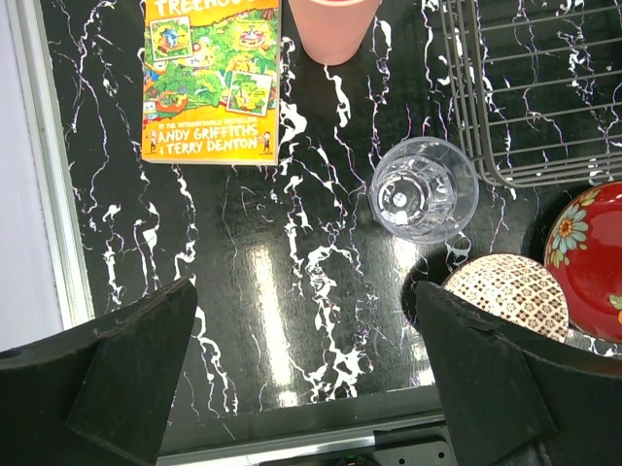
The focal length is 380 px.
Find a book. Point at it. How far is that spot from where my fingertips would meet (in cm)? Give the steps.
Where the fingertips would meet: pixel (307, 285), depth ~ 14.9 cm
Book: pixel (210, 82), depth ~ 36.2 cm
Ahead = object depth - fingertip depth = 36.2 - 14.9 = 21.3 cm
Right of the fingertips ~ -9.6 cm
Down from the fingertips ~ -16.8 cm
Total distance = sqrt(ahead**2 + right**2 + down**2) = sqrt(21.3**2 + (-9.6)**2 + (-16.8)**2) = 28.8 cm
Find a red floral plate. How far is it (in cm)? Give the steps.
Pixel: (584, 243)
Edges: (583, 193), (583, 330)
Size in the image = 330 - 193 = 137 px
Real size ~ 13.3 cm
Depth = focal length * real size / size in the image = 380 * 13.3 / 137 = 36.9 cm
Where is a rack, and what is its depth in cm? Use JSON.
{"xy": [536, 68], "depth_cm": 37.9}
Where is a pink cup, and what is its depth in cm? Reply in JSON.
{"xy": [331, 26], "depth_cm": 29.1}
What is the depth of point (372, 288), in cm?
38.6
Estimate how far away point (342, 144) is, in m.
0.384
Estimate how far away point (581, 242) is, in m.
0.374
